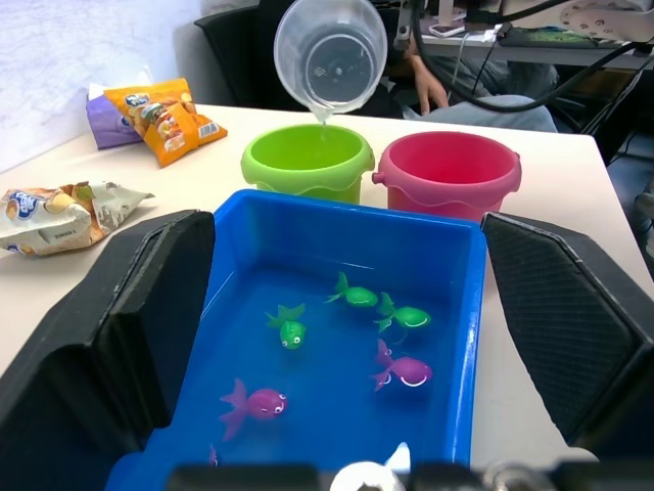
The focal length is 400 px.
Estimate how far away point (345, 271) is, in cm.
33.0
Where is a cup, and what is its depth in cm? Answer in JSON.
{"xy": [329, 53], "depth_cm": 38.0}
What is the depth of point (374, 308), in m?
0.312
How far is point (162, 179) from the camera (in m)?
0.558
